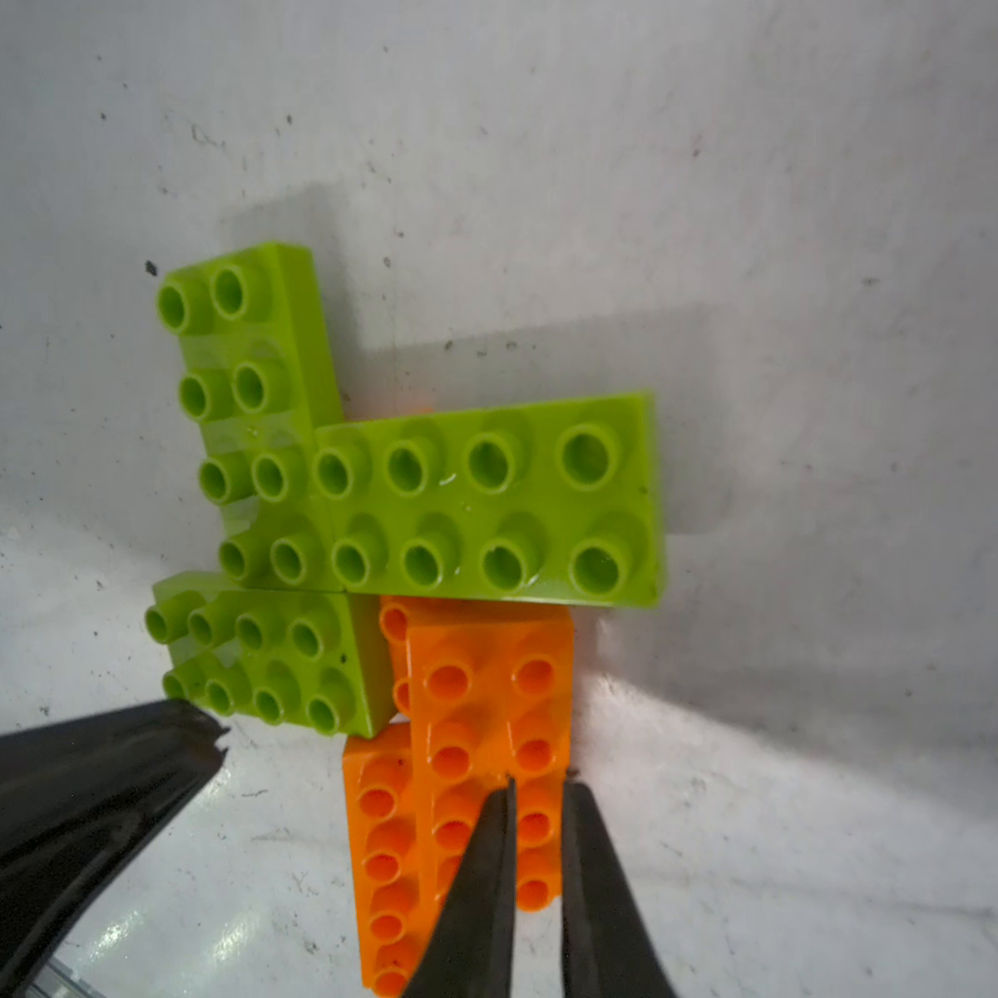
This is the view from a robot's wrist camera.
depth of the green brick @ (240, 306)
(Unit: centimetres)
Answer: approximately 10.2 cm
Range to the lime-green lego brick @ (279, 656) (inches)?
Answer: approximately 4.8 in
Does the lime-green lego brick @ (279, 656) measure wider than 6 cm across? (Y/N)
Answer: N
